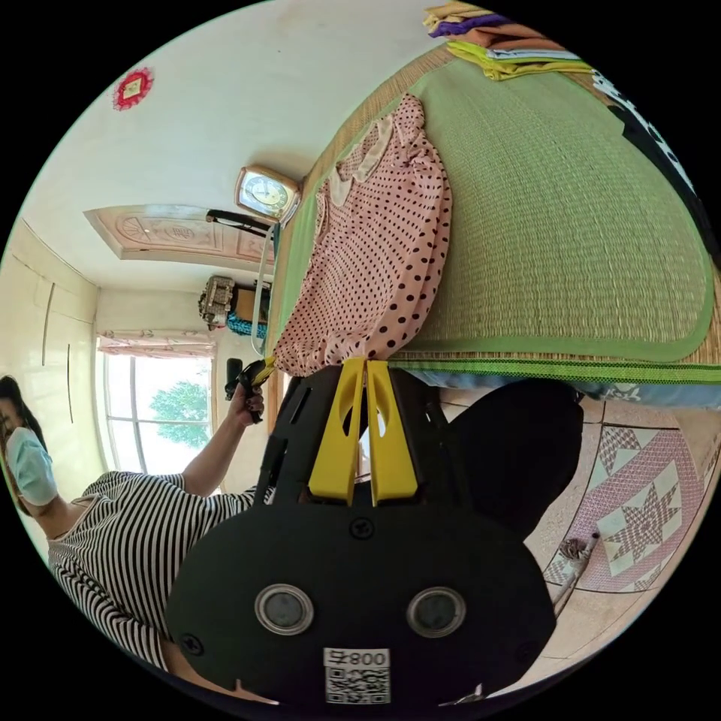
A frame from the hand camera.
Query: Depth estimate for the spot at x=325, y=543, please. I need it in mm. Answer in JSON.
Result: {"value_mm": 41}
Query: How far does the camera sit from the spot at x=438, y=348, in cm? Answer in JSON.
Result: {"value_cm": 22.9}
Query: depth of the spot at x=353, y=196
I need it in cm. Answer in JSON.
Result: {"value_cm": 41.3}
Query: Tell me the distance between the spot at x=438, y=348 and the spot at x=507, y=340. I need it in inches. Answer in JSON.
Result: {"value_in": 3.2}
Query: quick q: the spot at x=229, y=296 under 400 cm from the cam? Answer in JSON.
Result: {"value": true}
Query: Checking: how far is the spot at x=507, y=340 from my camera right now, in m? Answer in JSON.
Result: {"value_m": 0.161}
